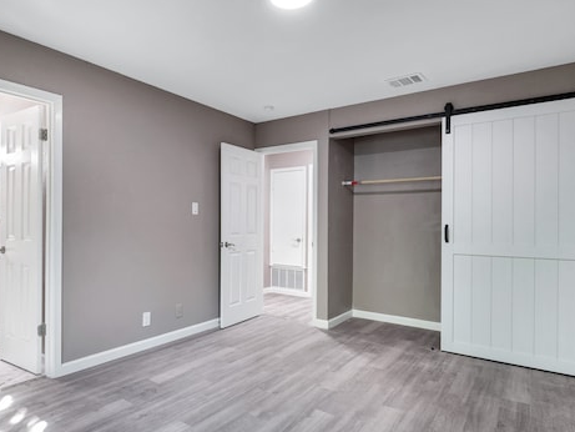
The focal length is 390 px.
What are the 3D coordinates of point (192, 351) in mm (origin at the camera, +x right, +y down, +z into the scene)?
(-908, 1281, 3621)

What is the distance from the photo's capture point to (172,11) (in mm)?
2400

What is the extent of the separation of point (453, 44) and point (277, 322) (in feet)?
11.1

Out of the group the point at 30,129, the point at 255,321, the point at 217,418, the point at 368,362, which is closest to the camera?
the point at 217,418

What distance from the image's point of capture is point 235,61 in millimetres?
3211

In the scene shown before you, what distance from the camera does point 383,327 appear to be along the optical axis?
475 cm

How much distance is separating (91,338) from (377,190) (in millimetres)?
3636

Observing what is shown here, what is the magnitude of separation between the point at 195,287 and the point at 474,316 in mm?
2750

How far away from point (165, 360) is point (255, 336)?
1.10 m

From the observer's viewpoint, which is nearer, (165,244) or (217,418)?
(217,418)

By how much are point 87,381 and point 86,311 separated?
553mm

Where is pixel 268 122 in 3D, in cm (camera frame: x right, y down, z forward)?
(-27, -121, 513)

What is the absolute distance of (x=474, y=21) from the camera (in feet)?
8.93

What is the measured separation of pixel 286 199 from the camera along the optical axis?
21.7 feet

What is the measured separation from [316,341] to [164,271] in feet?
5.67

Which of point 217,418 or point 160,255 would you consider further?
point 160,255

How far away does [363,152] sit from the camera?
5195 millimetres

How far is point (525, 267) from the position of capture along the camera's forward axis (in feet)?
11.8

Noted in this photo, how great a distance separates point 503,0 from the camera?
8.11 ft

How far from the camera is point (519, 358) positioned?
11.9 ft

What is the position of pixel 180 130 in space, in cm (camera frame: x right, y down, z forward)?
(-114, -90, 403)

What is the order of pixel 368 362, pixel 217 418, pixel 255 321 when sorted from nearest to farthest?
pixel 217 418, pixel 368 362, pixel 255 321
